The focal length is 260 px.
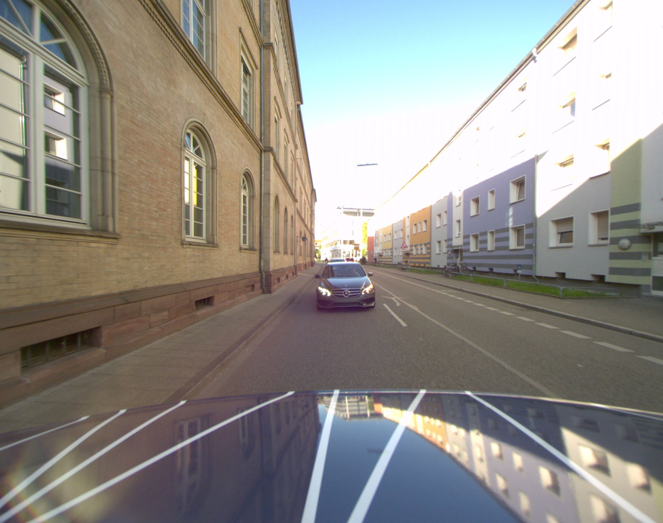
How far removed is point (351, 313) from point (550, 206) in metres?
11.7

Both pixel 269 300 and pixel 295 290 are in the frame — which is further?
pixel 295 290

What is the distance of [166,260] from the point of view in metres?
4.96

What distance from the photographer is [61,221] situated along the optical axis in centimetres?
408

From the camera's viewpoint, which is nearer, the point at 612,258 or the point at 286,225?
the point at 612,258

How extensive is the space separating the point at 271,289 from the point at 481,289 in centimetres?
1053

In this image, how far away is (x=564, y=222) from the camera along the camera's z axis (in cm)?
1171

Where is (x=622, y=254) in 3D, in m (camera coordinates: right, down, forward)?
(10.47, -0.23, 8.97)

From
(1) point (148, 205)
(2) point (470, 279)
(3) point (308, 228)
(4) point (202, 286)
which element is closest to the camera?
(1) point (148, 205)

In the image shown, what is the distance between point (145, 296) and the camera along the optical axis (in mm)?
4432

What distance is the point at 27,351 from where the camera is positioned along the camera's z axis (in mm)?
2728

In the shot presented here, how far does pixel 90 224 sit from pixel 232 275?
14.6 ft

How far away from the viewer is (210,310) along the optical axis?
6493mm

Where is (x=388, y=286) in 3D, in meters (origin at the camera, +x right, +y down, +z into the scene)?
(3.25, 1.45, 14.55)

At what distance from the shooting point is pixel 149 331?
174 inches

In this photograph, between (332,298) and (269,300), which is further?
(269,300)

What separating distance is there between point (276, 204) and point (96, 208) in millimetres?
9461

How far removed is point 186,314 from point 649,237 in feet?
47.0

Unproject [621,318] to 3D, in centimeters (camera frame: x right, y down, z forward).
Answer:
(802, 157, 689)

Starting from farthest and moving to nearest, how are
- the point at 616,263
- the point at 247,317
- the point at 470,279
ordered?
1. the point at 470,279
2. the point at 616,263
3. the point at 247,317

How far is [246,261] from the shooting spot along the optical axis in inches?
356

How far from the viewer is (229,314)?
7.22 meters

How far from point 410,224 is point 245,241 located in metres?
30.1
